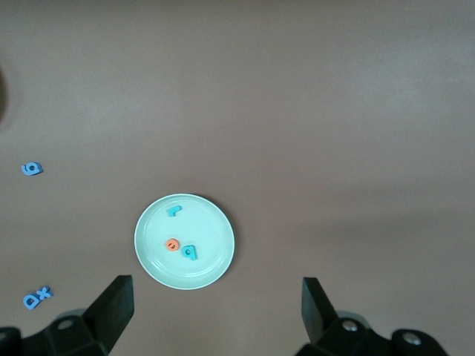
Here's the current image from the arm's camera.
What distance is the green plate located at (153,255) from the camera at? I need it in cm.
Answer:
58.4
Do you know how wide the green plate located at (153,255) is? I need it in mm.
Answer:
199
